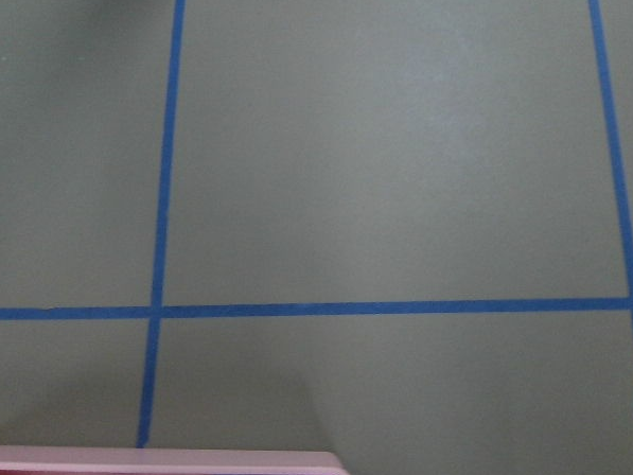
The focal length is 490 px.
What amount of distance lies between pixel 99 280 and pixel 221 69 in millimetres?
220

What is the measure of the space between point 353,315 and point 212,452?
0.148 metres

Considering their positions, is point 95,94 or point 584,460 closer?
point 584,460

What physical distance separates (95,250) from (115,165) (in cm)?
7.8

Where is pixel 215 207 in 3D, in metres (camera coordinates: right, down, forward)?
(-0.088, -0.027, 0.429)

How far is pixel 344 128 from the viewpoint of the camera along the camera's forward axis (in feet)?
1.441

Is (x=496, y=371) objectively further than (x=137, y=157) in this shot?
No

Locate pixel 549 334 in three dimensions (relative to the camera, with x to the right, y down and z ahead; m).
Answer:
(0.187, 0.078, 0.390)

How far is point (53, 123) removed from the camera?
45.6cm

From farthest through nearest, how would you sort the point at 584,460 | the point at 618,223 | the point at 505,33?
the point at 505,33, the point at 618,223, the point at 584,460

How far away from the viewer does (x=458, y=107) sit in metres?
0.438

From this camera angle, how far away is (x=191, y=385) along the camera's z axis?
0.396 metres

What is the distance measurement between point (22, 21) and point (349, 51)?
325 millimetres

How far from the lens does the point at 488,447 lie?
37.4cm

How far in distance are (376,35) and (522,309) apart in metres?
0.280

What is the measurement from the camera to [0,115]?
1.512 ft

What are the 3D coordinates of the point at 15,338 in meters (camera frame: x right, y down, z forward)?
(-0.252, 0.085, 0.412)

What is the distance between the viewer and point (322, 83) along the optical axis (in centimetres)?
45.1

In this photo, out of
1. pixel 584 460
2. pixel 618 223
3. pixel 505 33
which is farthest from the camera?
pixel 505 33

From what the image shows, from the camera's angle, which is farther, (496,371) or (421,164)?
(421,164)

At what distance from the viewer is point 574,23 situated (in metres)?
0.451

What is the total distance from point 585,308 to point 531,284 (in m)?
0.046

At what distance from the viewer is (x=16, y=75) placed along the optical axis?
1.540 ft
